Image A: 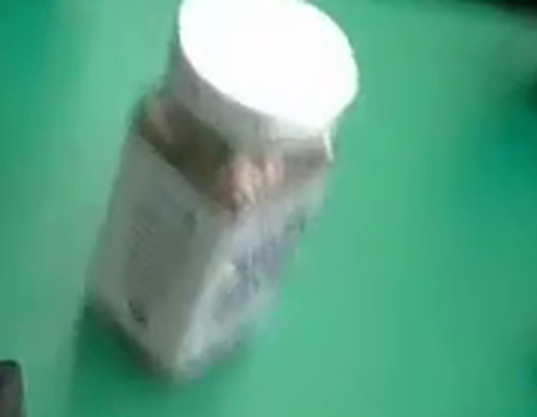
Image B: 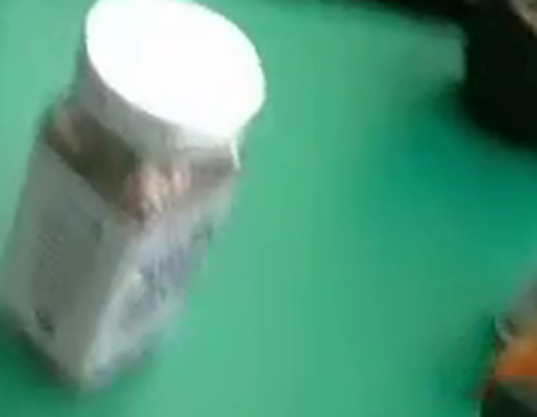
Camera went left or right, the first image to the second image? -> Right.
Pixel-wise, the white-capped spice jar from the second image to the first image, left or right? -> Right.
